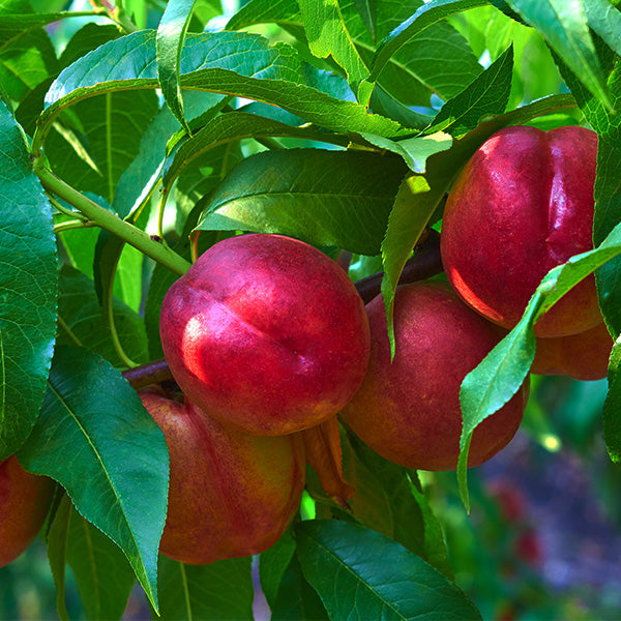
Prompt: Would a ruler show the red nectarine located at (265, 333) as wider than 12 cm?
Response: no

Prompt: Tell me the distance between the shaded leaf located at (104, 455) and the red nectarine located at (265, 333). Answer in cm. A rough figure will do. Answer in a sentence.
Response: The shaded leaf located at (104, 455) and the red nectarine located at (265, 333) are 7 cm apart.

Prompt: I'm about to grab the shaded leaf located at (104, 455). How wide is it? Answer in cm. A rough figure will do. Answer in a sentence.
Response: Side to side, the width of the shaded leaf located at (104, 455) is about 4 cm.

